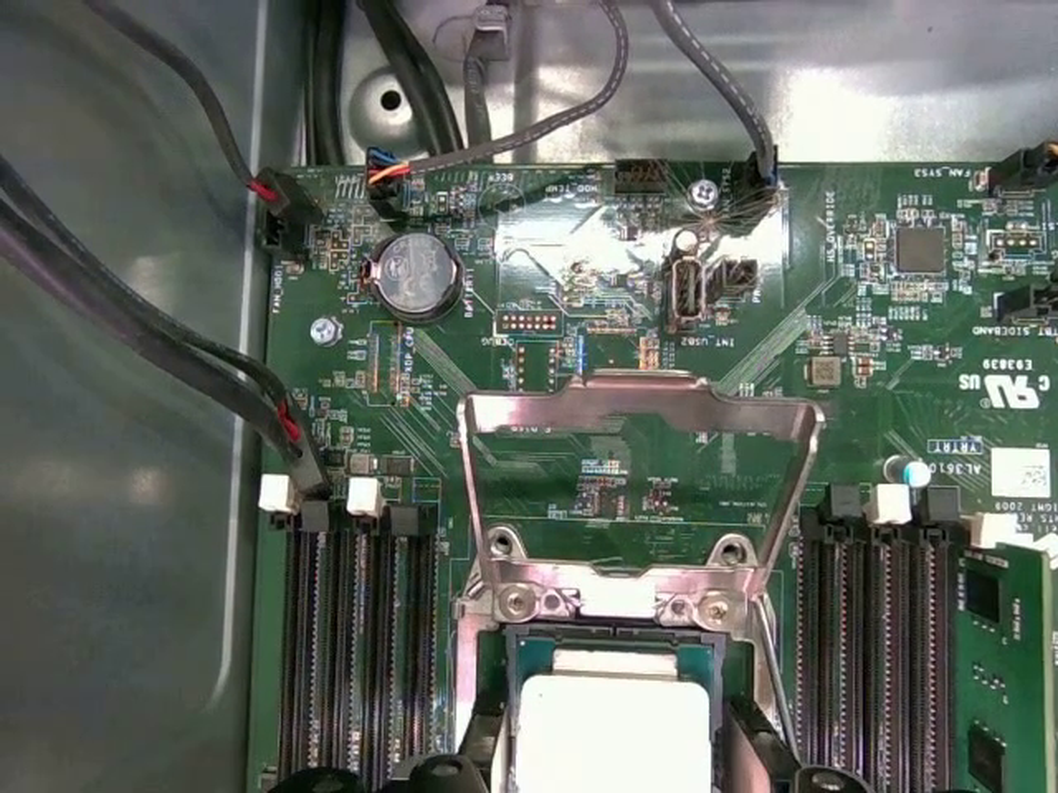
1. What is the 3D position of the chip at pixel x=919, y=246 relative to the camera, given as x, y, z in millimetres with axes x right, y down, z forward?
94, -38, 157
